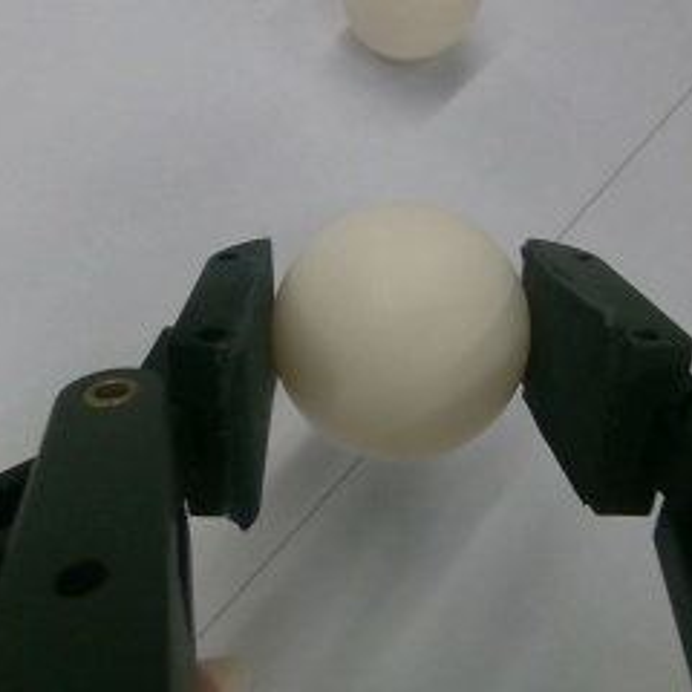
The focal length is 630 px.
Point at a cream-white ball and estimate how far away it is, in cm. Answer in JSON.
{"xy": [402, 330], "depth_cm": 9.4}
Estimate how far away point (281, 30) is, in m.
0.187
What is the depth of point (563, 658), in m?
0.125
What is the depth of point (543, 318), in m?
0.104
